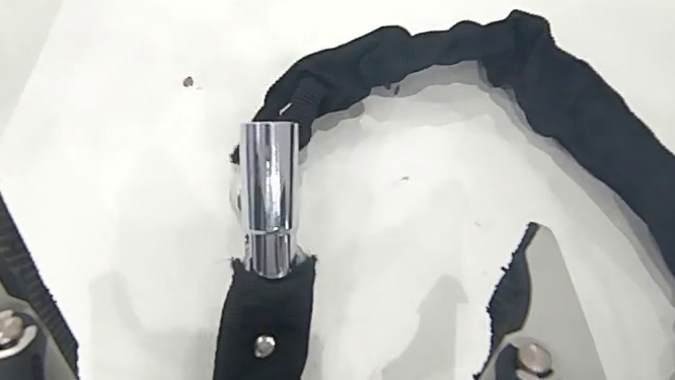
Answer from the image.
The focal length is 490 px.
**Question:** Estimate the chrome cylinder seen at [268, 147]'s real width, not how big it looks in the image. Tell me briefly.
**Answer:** To grasp the chrome cylinder seen at [268, 147], the gripper must open about 18 mm.

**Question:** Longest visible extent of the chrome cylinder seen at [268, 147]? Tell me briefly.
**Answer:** The physical length of the chrome cylinder seen at [268, 147] comes to roughly 48 mm.

